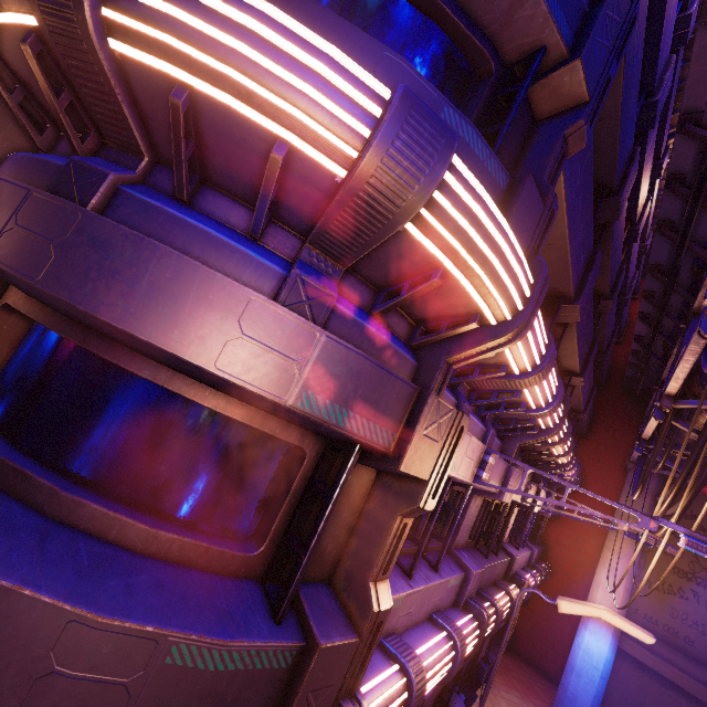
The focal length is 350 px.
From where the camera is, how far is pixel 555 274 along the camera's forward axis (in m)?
7.45

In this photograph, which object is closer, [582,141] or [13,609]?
[13,609]

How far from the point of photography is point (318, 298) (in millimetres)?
3037

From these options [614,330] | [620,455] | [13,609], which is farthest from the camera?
[620,455]

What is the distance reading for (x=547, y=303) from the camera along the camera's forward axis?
8.43m

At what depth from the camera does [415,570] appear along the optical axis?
5.65m

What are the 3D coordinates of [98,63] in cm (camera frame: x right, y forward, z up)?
(-174, 242, 199)

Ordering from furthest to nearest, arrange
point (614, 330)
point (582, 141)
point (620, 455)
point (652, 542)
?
point (620, 455)
point (614, 330)
point (652, 542)
point (582, 141)

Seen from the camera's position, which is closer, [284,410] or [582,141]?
[284,410]

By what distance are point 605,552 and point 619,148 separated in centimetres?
1539

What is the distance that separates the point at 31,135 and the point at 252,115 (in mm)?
2645

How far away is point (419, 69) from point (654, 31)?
8.32 metres

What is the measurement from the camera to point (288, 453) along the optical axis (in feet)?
11.4

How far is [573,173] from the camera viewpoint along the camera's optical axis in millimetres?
5648

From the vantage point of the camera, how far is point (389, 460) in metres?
3.17

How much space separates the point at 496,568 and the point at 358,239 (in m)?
10.2

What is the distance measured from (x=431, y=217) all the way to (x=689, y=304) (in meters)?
11.9

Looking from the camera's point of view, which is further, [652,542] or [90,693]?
[652,542]

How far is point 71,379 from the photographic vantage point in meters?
3.10

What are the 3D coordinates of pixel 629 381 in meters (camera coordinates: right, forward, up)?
(14.19, 18.20, -1.45)

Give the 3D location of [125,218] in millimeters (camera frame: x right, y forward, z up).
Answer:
(-1823, 2824, 1081)

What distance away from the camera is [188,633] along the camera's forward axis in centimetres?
246

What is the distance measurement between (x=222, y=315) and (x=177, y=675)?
2.50m
